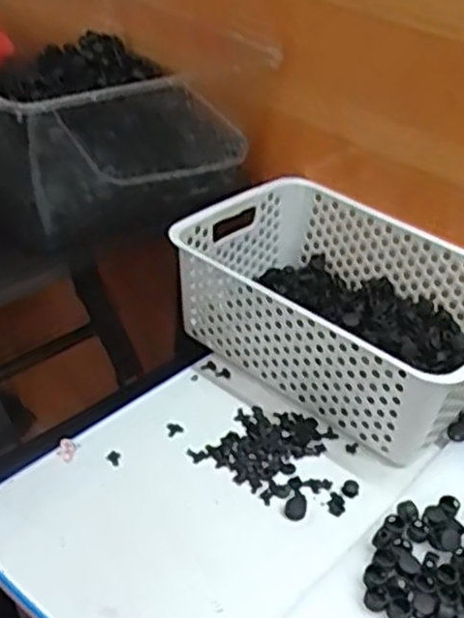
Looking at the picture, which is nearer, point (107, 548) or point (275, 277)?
point (107, 548)

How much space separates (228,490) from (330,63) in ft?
1.423

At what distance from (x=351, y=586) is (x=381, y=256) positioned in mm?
371

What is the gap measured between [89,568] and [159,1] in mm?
694

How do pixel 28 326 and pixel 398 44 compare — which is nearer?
pixel 398 44

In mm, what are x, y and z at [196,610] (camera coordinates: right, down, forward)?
(-25, 211, 524)

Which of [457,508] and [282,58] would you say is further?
[282,58]

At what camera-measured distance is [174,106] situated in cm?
86.2

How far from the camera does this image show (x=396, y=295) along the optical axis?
792 millimetres

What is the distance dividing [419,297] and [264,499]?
0.289 m

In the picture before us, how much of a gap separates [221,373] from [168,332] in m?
0.144

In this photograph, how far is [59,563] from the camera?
0.552m

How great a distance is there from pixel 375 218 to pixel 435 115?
0.116 m

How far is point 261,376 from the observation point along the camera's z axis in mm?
724

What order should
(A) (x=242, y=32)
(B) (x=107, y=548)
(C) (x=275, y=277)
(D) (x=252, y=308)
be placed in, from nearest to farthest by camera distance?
1. (B) (x=107, y=548)
2. (D) (x=252, y=308)
3. (A) (x=242, y=32)
4. (C) (x=275, y=277)

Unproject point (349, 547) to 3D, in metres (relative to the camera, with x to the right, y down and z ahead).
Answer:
(0.089, 0.182, 0.571)

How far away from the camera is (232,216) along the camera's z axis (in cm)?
79.0

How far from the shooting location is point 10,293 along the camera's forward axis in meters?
0.645

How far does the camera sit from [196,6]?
0.985 m

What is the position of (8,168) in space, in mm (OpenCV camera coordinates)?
(-203, -127, 707)

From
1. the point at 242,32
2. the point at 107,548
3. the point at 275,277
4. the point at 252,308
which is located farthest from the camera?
the point at 275,277

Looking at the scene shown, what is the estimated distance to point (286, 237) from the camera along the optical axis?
2.826 feet

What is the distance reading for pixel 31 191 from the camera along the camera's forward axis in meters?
0.668
